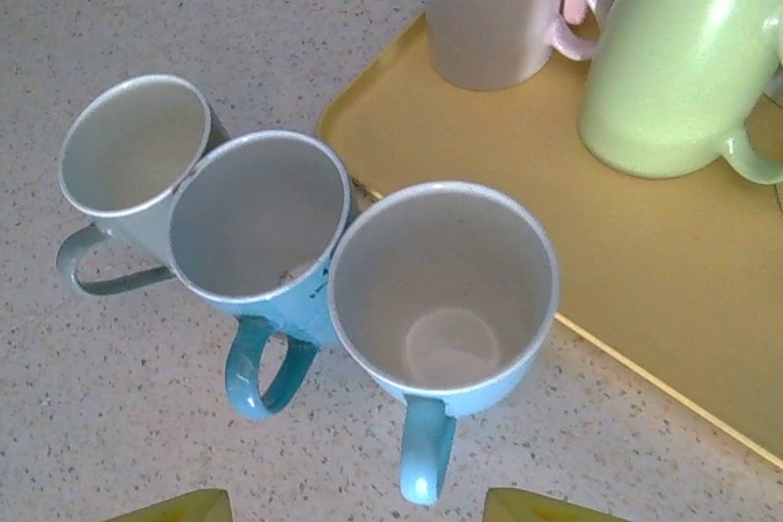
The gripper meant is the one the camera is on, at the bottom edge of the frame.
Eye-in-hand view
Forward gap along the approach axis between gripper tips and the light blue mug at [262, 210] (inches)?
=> 7.8 inches
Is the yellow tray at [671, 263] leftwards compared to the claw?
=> No
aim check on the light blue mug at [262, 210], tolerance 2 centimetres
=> No
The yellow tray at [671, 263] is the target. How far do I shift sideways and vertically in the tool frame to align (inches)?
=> 6.5 inches to the right and 0.9 inches down
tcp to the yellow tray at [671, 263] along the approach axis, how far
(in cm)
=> 19.1 centimetres
